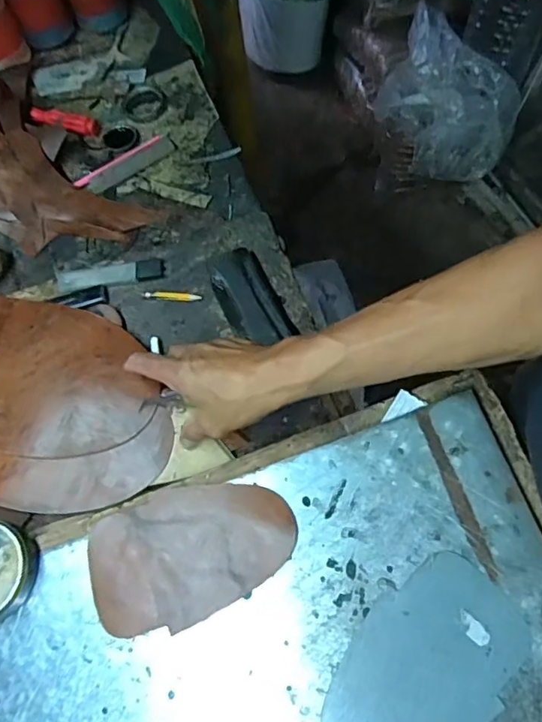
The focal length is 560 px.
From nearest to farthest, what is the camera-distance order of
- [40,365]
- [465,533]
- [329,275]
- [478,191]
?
[465,533] < [40,365] < [329,275] < [478,191]

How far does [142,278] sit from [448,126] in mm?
1131

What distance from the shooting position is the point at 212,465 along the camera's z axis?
1.627 feet

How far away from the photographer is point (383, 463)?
453 millimetres

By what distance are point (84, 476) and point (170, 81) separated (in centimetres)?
52.9

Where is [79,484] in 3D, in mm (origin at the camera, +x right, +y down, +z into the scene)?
(-165, 107, 500)

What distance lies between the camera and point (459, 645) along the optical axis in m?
0.402

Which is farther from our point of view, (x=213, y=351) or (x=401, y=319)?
(x=213, y=351)

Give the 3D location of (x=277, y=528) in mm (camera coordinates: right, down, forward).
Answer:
(6, 135, 451)

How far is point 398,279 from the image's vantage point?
1572 millimetres

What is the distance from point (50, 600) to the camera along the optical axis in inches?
18.10

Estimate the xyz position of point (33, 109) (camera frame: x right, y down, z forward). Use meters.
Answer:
(-0.300, -0.319, 0.722)

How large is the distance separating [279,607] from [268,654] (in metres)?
0.032

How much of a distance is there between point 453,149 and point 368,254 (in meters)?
0.355

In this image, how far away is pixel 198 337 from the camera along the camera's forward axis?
0.570 m

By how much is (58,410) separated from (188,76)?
1.570ft

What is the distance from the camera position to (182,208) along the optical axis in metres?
0.656

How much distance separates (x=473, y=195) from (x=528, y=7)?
0.464 metres

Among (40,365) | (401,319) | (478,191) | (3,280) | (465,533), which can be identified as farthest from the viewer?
(478,191)

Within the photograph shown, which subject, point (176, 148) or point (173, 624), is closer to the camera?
point (173, 624)

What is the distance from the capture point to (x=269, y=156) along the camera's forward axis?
1656mm

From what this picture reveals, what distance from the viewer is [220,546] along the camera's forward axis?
450mm

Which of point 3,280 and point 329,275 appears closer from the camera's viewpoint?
point 3,280
